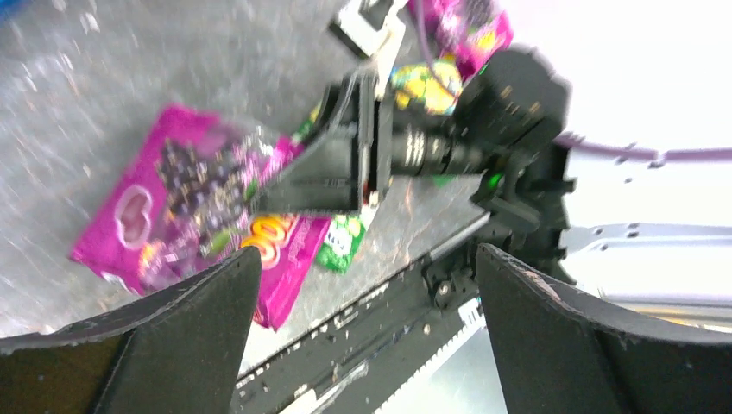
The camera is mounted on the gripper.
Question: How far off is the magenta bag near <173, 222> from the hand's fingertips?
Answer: The magenta bag near <173, 222> is 17.6 cm away.

